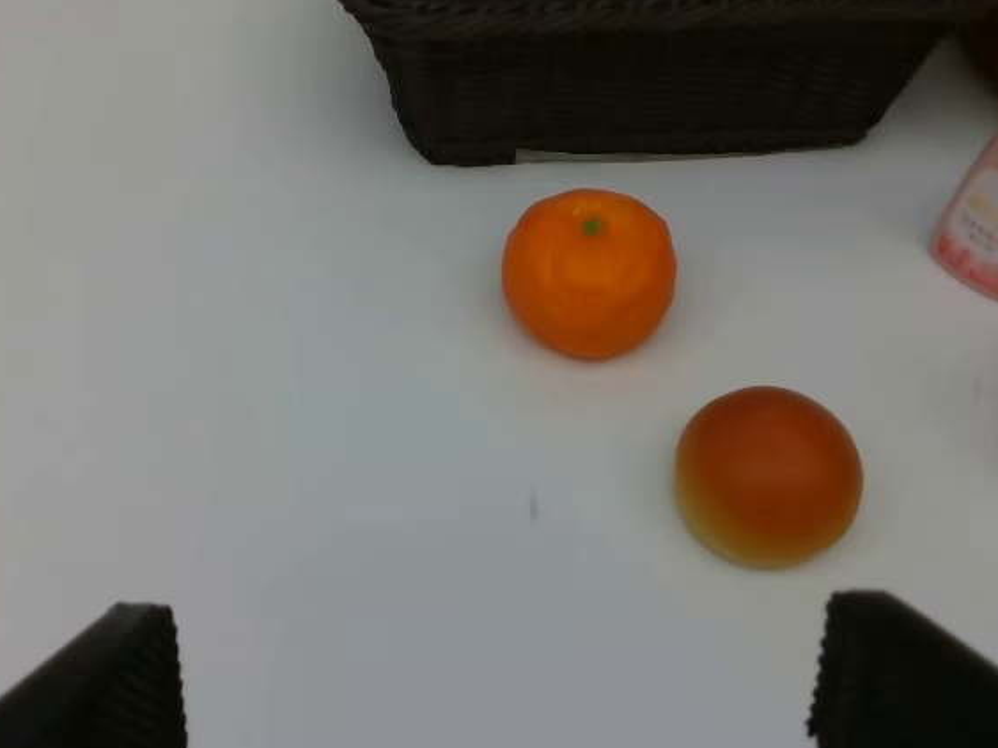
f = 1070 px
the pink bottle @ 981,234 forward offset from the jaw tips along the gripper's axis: 12.7 inches.
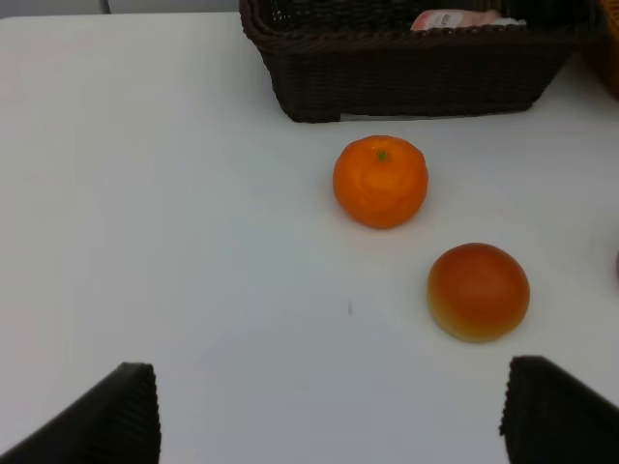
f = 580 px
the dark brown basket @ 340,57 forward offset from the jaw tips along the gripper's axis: 13.9 inches.
